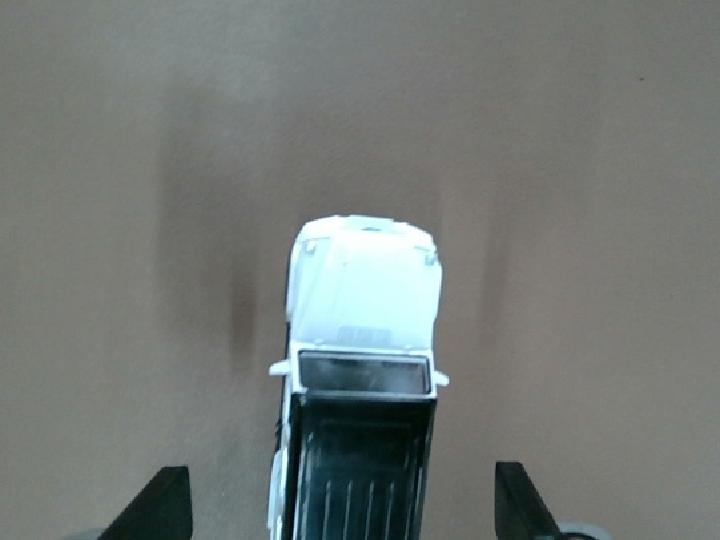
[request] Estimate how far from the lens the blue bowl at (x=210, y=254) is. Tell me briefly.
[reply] This photo doesn't show any blue bowl.
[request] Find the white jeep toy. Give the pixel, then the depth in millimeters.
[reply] (x=362, y=408), 147 mm
